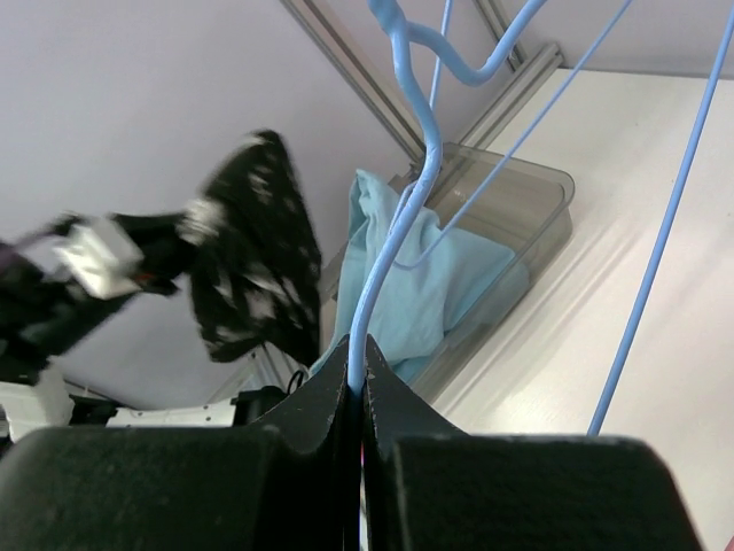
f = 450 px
Guess how far the spot at (252, 260) is from the lens. Give it in cm. Number only.
47.4
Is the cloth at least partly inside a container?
Yes, it is
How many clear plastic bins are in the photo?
Just one
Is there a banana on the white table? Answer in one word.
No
